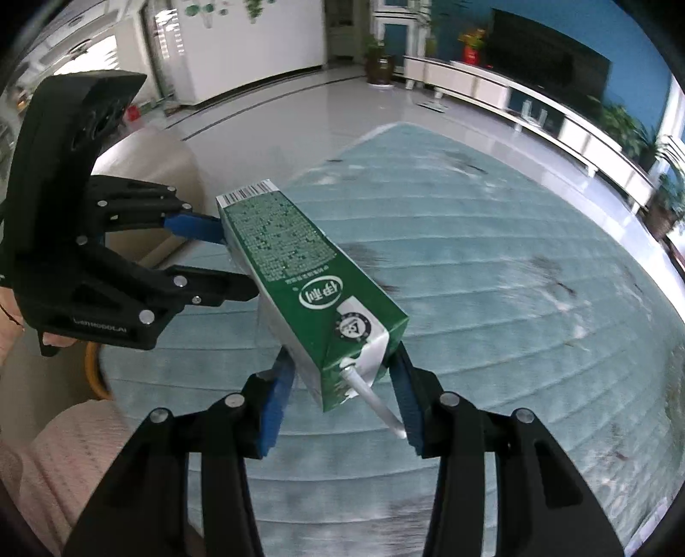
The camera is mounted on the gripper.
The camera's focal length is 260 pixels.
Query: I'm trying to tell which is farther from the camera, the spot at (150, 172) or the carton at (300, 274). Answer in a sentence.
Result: When the spot at (150, 172) and the carton at (300, 274) are compared by camera distance, the farther is the spot at (150, 172).
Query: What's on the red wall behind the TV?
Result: That wall is blue, not red.
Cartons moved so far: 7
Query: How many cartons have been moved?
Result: 7 cartons have been moved so far.
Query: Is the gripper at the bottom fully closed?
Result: No, its jaws are partly open around an object.
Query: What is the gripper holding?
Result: A green and white drink carton
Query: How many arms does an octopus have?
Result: An octopus has eight arms.
